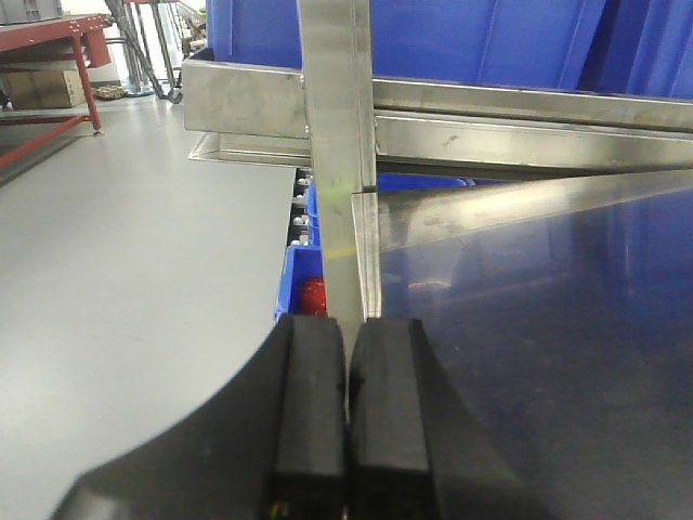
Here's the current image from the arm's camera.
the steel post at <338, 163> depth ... 52.5 cm
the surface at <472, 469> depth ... 7.1 cm
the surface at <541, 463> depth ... 23.3 cm
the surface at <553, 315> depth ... 33.8 cm
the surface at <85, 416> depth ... 122.1 cm
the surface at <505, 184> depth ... 52.8 cm
